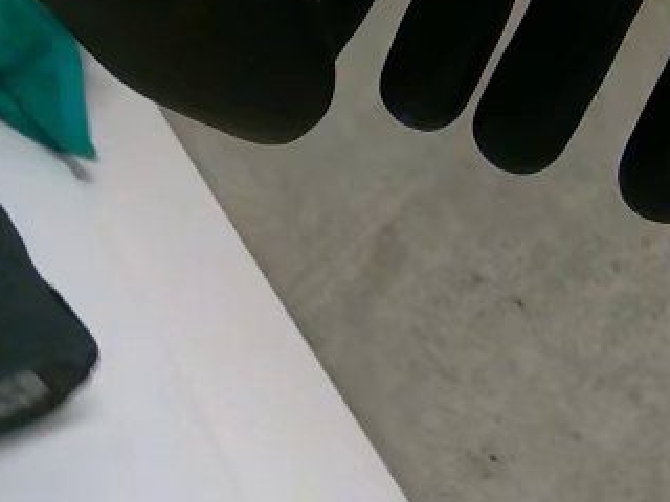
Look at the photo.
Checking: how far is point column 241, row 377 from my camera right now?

60.4 cm

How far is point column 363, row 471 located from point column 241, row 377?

12.1 cm

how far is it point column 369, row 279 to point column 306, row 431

14.3 cm

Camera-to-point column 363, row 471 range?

63.7 cm

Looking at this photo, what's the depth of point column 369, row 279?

69.8 cm

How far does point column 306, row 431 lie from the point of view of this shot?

61.9 cm

